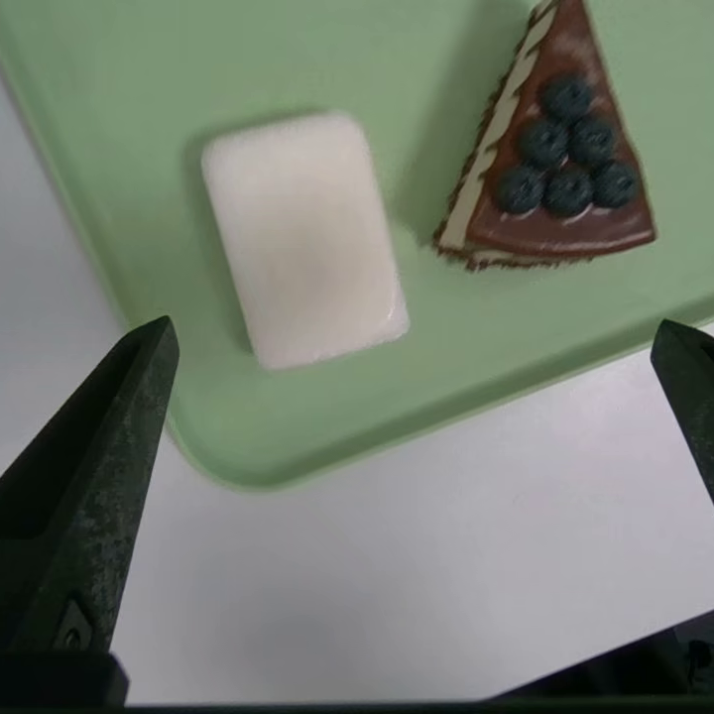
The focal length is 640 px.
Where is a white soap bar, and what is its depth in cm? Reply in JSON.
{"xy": [288, 170], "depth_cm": 22.3}
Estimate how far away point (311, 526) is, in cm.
27.9
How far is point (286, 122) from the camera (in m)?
0.223
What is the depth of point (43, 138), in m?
0.240
